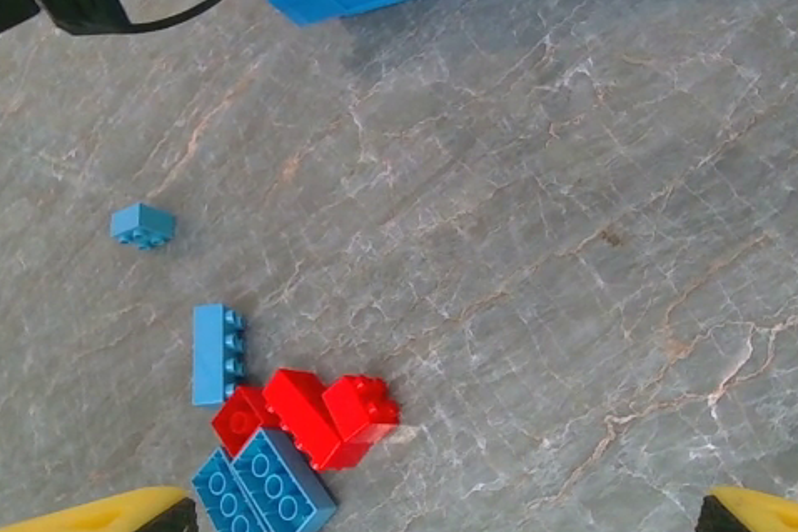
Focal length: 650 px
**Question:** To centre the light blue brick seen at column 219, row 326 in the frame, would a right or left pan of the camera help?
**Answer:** Left

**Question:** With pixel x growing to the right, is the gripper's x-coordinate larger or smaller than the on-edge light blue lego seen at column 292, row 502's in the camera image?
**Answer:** Larger

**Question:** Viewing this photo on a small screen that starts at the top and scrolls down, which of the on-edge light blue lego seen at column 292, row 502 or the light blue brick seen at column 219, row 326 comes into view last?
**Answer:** The on-edge light blue lego

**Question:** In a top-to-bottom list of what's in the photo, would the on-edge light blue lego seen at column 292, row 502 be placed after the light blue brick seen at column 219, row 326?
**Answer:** Yes

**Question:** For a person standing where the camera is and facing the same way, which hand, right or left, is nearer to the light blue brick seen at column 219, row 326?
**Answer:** Left

